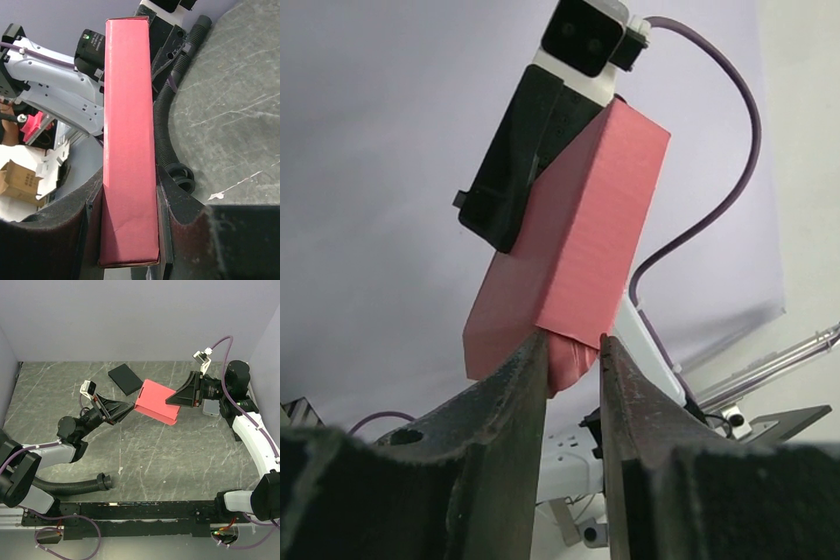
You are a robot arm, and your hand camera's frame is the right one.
How distant is the paper box at (580,233) from the gripper fingertips (centimetres)? Number only. 3.4
